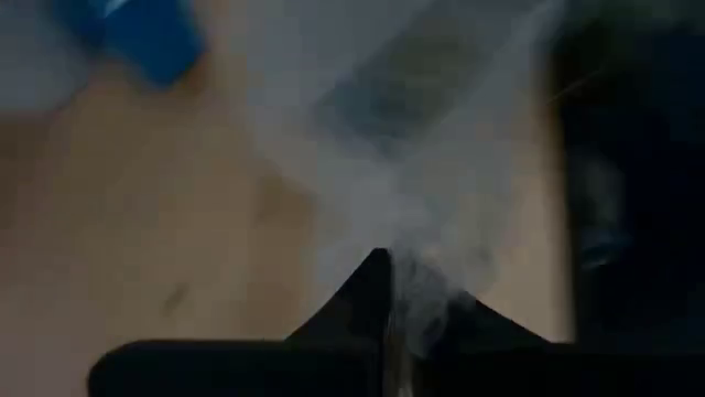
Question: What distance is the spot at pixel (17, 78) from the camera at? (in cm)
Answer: Its depth is about 20.0 cm.

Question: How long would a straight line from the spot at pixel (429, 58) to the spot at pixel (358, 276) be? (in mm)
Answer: I'd say 227 mm.

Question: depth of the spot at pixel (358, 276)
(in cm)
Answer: The depth is 8.4 cm.

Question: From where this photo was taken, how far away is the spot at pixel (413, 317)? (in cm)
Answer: Its depth is about 7.9 cm.

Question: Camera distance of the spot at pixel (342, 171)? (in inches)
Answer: The camera is 9.3 in from the spot at pixel (342, 171).

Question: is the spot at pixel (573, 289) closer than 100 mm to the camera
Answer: No.

